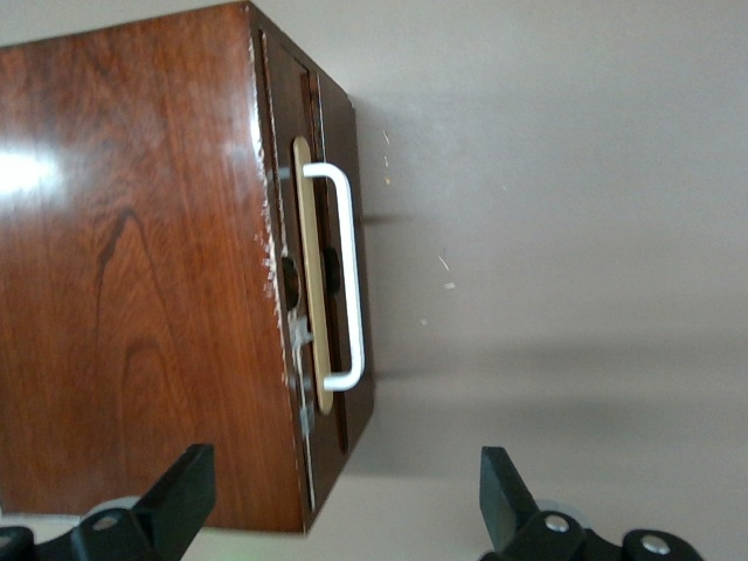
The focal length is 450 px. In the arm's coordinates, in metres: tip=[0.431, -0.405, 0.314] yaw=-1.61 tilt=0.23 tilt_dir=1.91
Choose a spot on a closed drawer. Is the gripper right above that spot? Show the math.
Closed drawer: pixel (307, 281)
Spot straight below the gripper: (433, 292)
Offset right in the picture ≈ -0.074 m
Offset up in the picture ≈ 0.038 m
Picture right, in the arm's axes = (cos(yaw), sin(yaw)) = (cos(-1.61), sin(-1.61)) = (-0.039, -0.999)
Picture up, in the arm's axes = (-sin(yaw), cos(yaw)) = (0.999, -0.039)
Move = offset right · picture right + offset up · picture up = -0.074 · (-0.039, -0.999) + 0.038 · (0.999, -0.039) = (0.041, 0.072) m
New position = tip + move = (0.431, -0.405) + (0.041, 0.072) = (0.472, -0.333) m
Length of the move = √(0.041² + 0.072²) = 0.083 m
Lined up (within 0.02 m)? 0.083 ≥ 0.02, so no
